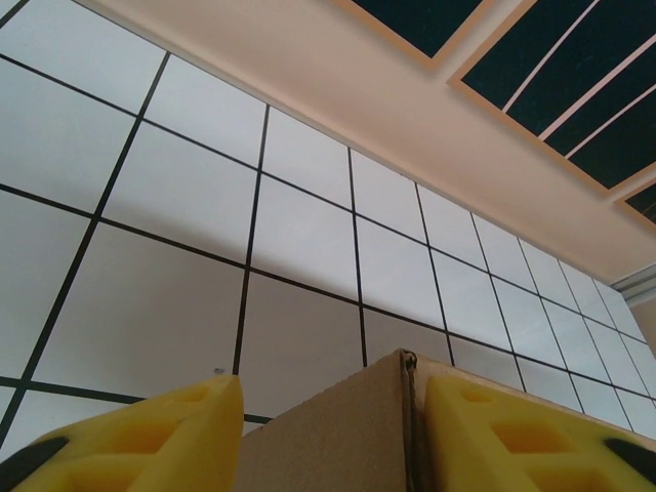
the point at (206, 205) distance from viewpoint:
295 millimeters
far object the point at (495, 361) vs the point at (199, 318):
the point at (495, 361)
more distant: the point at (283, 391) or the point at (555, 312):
the point at (555, 312)
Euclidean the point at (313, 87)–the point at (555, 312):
414 millimeters
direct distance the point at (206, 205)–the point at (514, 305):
367 millimeters
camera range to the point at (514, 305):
472 millimeters
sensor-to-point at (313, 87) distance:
436 millimeters
